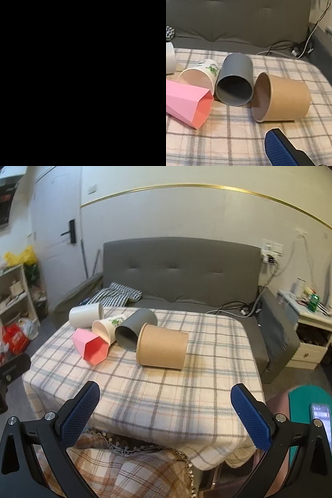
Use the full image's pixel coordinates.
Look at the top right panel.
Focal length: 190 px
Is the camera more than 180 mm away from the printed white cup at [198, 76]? yep
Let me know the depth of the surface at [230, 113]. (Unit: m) approx. 0.346 m
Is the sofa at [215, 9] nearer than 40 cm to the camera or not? nope
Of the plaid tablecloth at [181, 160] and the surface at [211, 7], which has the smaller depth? the plaid tablecloth at [181, 160]
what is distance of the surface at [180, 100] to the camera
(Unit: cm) approx. 27.2 cm
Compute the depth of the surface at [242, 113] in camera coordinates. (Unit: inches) approx. 13.9 in
